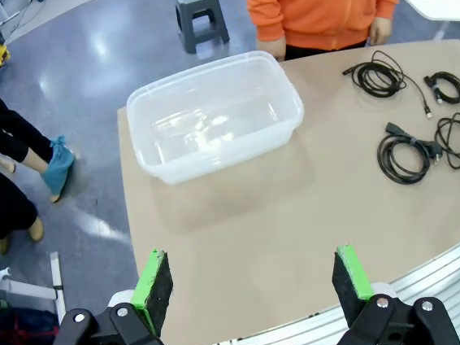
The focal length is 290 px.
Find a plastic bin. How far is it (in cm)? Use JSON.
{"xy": [222, 112], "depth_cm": 67.6}
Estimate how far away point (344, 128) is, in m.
0.659
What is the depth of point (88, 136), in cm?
177.5
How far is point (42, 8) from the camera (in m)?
2.651
